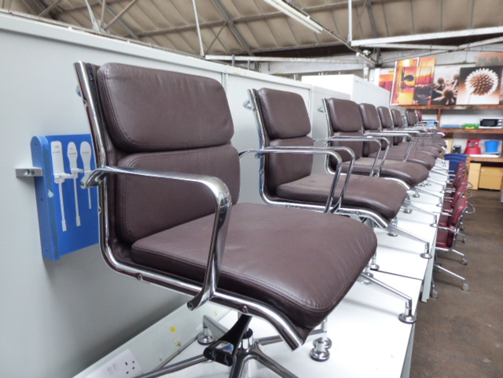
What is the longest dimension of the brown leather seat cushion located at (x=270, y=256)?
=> 522 millimetres.
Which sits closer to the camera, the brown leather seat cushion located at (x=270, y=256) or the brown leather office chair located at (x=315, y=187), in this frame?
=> The brown leather seat cushion.
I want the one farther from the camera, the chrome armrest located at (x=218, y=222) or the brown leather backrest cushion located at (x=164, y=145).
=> The brown leather backrest cushion.
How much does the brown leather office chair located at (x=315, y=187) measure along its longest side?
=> 1105 millimetres.
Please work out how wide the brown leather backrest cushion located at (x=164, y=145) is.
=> 407 millimetres.
